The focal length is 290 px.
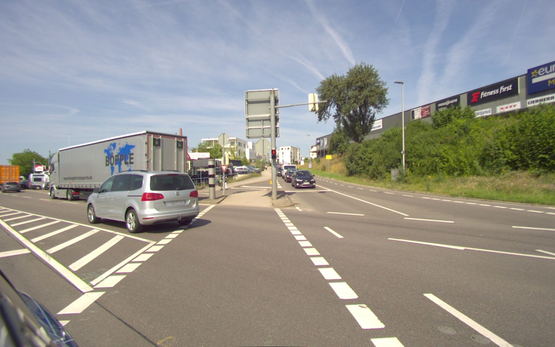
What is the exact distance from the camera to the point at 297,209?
13576mm

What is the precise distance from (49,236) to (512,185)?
21.0 m

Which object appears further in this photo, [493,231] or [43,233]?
[43,233]

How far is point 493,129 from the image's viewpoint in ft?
80.8

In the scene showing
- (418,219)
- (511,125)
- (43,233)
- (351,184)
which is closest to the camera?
(43,233)

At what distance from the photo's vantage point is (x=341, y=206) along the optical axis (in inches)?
540

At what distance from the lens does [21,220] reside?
36.0 feet

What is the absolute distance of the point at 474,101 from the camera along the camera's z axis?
43006 mm

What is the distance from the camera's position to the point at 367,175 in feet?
102

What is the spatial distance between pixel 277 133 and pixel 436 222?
9712mm

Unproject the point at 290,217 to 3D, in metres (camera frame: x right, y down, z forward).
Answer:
(0.64, 1.64, 10.84)

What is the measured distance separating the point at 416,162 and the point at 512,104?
2184cm

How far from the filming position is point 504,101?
39.2m

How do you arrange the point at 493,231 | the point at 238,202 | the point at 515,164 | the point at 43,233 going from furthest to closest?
the point at 515,164
the point at 238,202
the point at 43,233
the point at 493,231

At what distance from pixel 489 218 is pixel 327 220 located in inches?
217

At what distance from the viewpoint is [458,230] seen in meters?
7.68

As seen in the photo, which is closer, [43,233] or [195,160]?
[43,233]

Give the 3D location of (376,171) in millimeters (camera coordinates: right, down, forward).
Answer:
(10159, -130, 28386)

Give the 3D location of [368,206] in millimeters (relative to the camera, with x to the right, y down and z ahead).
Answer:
(4406, 1553, 13380)

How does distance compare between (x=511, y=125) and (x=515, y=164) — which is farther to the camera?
(x=511, y=125)

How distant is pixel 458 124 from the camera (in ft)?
82.3

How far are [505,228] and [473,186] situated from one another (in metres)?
11.4

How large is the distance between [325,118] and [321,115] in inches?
54.5
